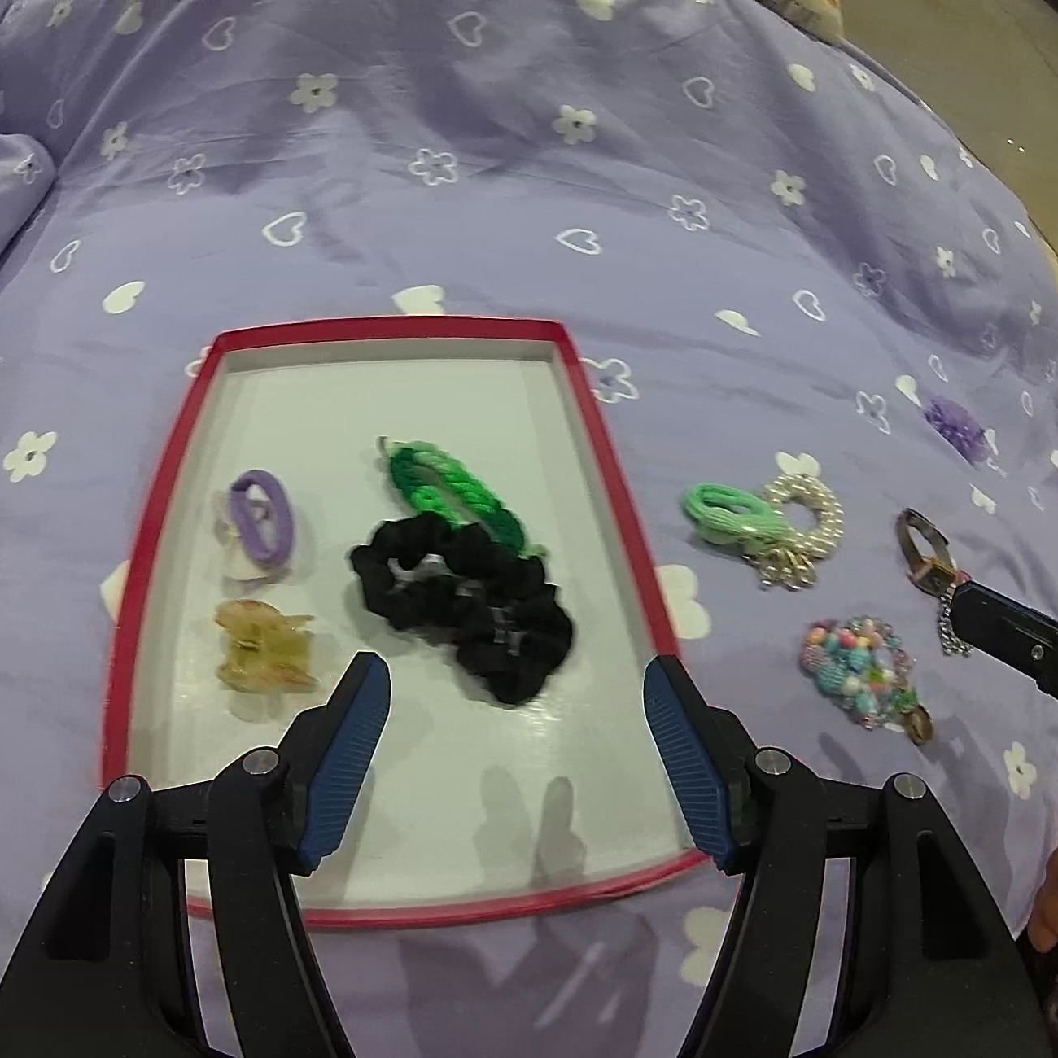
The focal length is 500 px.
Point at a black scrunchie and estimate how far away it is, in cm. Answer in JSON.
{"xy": [505, 622], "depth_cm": 18.3}
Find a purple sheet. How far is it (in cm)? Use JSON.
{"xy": [767, 251], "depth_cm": 41.0}
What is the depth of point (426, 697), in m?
0.18
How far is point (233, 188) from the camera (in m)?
0.31
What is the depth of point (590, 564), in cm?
22.4
